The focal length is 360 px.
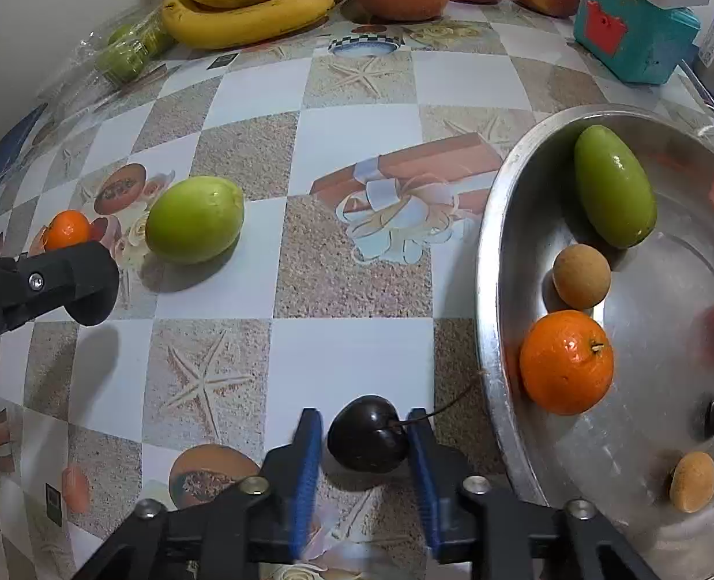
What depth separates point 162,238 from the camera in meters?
0.138

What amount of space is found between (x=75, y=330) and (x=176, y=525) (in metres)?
0.172

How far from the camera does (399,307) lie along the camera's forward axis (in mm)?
142

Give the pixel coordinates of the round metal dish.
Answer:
(495, 255)

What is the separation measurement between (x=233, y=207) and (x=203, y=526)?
0.122 m

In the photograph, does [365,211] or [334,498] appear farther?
[365,211]

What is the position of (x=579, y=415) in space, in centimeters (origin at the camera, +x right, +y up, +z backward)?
(9.0, -4.8, -11.5)

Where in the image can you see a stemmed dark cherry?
(369, 435)

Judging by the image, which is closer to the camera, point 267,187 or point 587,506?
point 587,506

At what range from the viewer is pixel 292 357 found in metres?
0.141

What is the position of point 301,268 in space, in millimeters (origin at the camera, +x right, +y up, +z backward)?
(-24, 10, -154)

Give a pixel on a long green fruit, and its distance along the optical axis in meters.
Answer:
[616,195], 0.114 meters

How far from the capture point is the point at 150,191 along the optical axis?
190 mm

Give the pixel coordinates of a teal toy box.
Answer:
(633, 30)

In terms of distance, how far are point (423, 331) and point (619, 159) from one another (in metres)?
0.116

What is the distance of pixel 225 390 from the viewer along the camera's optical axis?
5.53 inches

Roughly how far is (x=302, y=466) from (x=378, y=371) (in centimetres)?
5.7

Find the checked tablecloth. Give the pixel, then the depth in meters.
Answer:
[339, 134], 0.177 meters

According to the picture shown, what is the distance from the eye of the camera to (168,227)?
0.445ft

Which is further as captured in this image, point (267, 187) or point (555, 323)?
point (267, 187)

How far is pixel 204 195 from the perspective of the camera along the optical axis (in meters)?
0.136

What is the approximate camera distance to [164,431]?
0.137 metres
